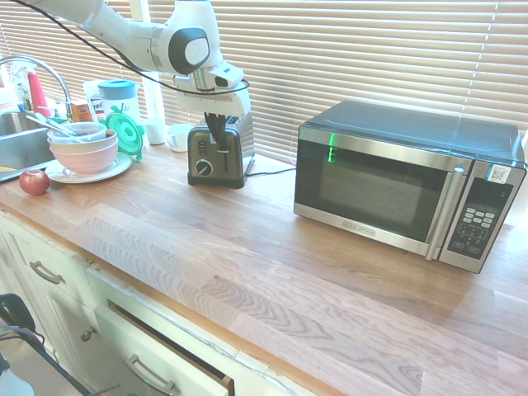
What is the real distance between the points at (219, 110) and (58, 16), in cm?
39.3
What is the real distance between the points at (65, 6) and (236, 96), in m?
0.375
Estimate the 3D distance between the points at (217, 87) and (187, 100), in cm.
11.5
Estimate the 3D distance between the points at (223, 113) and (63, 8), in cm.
41.8
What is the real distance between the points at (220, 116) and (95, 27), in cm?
32.7
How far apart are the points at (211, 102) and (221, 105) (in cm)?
2.8
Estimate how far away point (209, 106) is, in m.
0.811
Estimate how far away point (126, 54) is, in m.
0.664
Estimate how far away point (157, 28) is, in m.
0.625
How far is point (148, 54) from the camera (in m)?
0.643
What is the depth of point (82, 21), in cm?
47.8
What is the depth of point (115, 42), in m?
0.631
